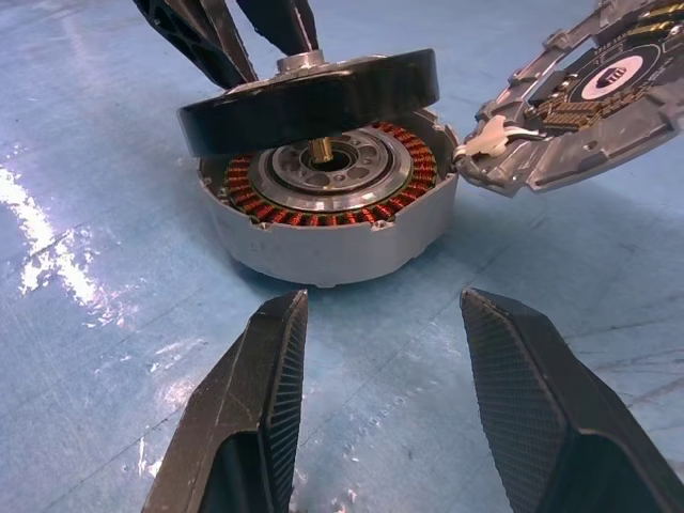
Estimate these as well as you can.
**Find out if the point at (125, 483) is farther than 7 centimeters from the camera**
yep

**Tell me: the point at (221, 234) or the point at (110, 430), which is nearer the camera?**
the point at (110, 430)

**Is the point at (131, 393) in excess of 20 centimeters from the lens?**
nope

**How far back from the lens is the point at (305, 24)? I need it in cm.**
approx. 15.2 centimeters

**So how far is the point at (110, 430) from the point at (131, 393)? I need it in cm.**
approx. 1.1 centimeters

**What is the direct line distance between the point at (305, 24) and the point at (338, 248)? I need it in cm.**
approx. 8.7 centimeters

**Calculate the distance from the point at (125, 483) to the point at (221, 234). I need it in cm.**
approx. 8.0 centimeters

